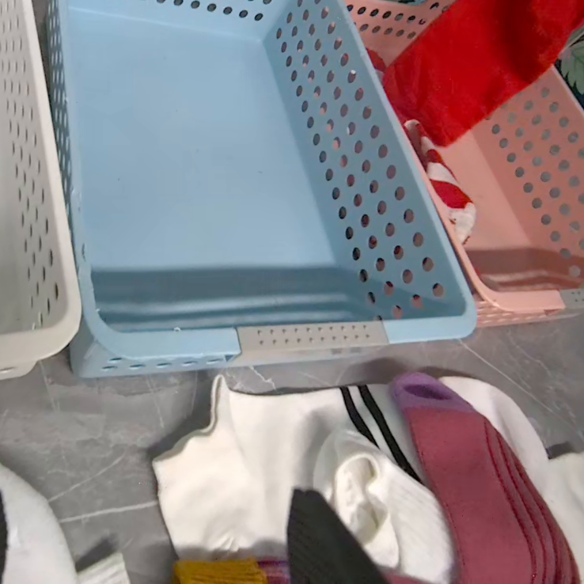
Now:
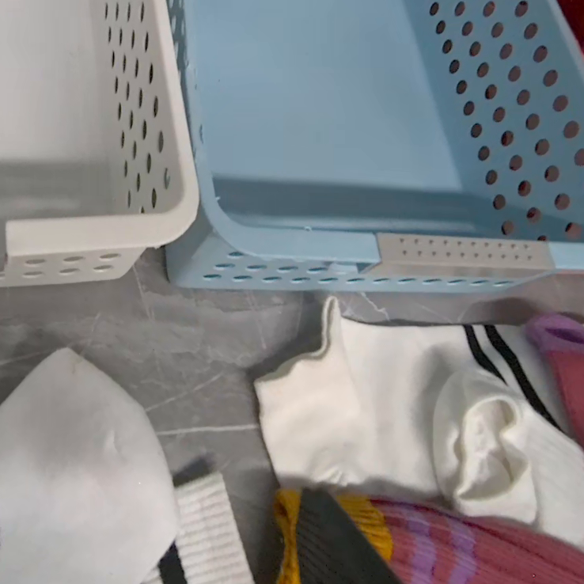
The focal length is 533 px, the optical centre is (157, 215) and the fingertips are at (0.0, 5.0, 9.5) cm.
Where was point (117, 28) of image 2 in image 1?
[18, 145]
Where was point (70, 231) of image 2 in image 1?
out of view
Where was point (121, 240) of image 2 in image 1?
[14, 356]
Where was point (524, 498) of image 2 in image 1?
[387, 544]
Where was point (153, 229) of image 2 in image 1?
[42, 342]
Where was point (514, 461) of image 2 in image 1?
[378, 511]
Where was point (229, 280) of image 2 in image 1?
[126, 369]
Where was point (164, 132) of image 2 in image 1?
[53, 250]
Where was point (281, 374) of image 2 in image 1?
[175, 452]
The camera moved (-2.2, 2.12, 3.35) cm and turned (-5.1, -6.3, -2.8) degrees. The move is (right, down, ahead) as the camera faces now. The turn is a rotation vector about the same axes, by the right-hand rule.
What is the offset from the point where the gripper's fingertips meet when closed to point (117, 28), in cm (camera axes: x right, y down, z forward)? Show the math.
Same point in image 1: (18, 145)
Lens distortion: small, but non-square pixels can throw off triangulation
Depth by eye ≈ 26.3 cm
Right of the camera ≈ -2.0 cm
Down from the camera ≈ -8.7 cm
From the fingertips = (right, down, depth) - fingertips = (-2.0, -8.7, 26.3) - (0.0, 5.0, 9.5) = (-2.0, -13.7, 16.8) cm
Would the fingertips close on that exact spot? no
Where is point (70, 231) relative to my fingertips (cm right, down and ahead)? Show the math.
Same point in image 1: out of view, so can't triangulate
Depth by eye ≈ 16.6 cm
Right of the camera = (x - centre x) * depth / focal length = (70 - 157) * 16.6 / 533 = -2.7 cm
Down from the camera = (y - centre y) * depth / focal length = (231 - 215) * 16.6 / 533 = 0.5 cm
From the fingertips = (right, down, depth) - fingertips = (-2.7, 0.5, 16.6) - (0.0, 5.0, 9.5) = (-2.7, -4.5, 7.1) cm
Would the fingertips close on that exact spot? no
